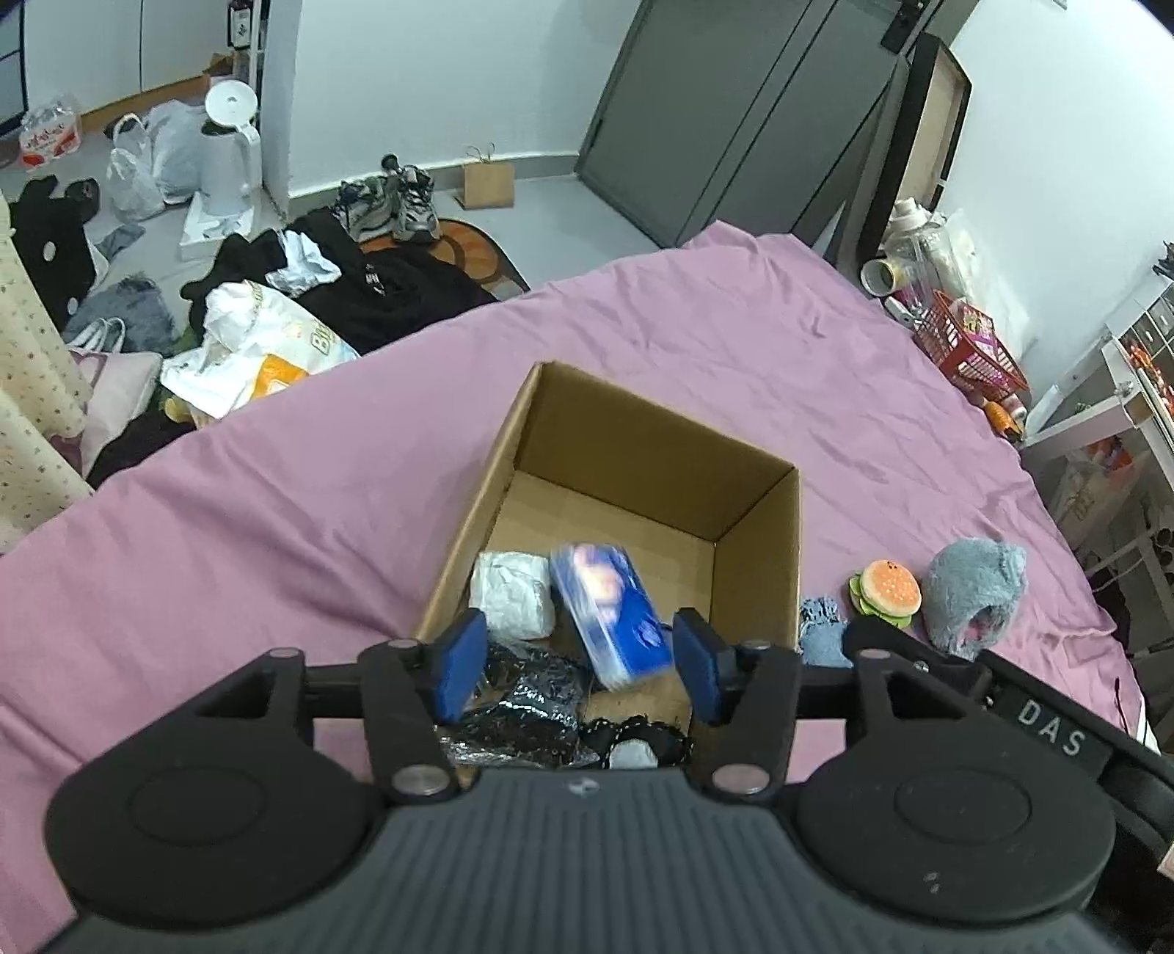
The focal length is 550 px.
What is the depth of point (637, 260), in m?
0.507
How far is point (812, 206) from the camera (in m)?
1.073
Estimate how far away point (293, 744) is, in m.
0.060
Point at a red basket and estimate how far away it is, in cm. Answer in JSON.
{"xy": [960, 359], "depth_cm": 60.4}
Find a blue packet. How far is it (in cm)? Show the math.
Position in the image: (596, 581)
Edge pixels: (579, 543), (642, 678)
Size in the image = sqrt((642 - 579)**2 + (678 - 543)**2) = 149 px
Real size ~ 7.2 cm
Depth = focal length * real size / size in the image = 550 * 7.2 / 149 = 26.6 cm
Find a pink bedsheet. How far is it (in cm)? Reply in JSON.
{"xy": [303, 521], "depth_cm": 27.2}
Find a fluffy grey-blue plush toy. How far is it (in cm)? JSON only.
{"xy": [972, 588], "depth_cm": 32.2}
